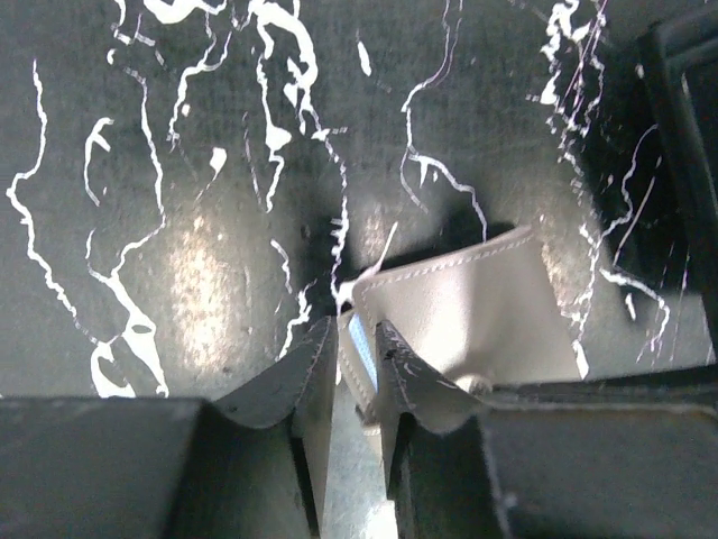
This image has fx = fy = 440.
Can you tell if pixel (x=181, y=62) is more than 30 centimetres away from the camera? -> nope
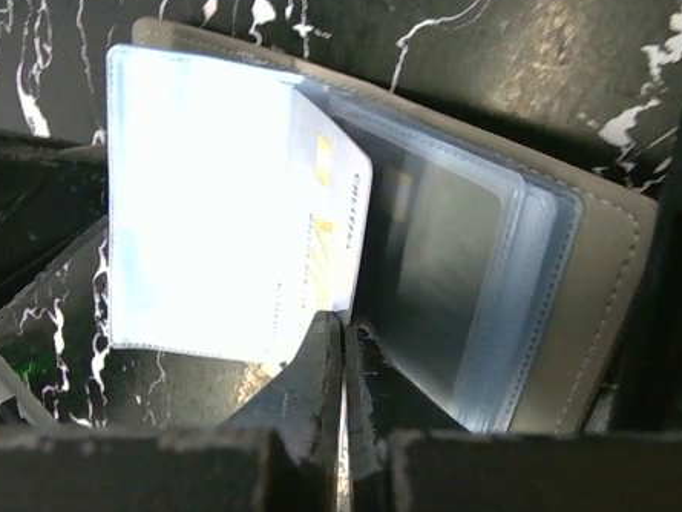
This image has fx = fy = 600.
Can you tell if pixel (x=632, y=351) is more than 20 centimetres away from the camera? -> nope
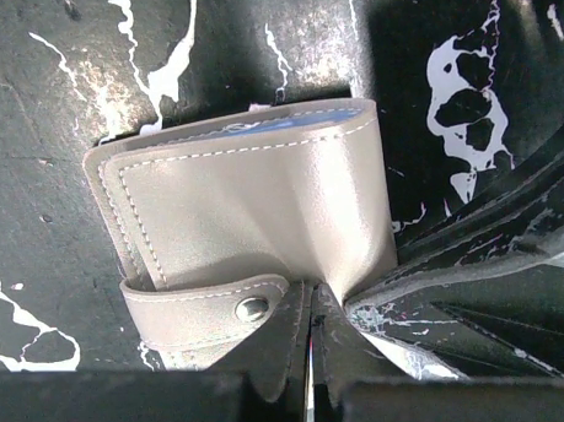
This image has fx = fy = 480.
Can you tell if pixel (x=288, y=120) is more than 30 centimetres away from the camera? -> nope
